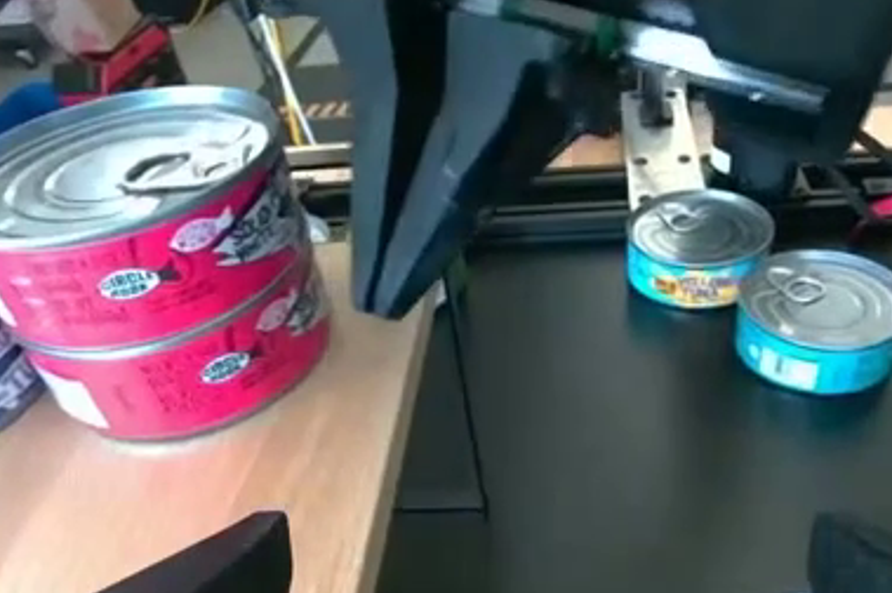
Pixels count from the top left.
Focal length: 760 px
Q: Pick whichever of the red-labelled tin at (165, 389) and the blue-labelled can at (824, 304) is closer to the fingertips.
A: The red-labelled tin.
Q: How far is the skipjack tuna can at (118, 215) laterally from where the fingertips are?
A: Left: 9.2 cm.
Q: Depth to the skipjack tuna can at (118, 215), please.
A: 16.9 cm.
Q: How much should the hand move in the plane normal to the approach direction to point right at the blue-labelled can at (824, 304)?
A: Right: 16.3 cm; down: 2.7 cm.
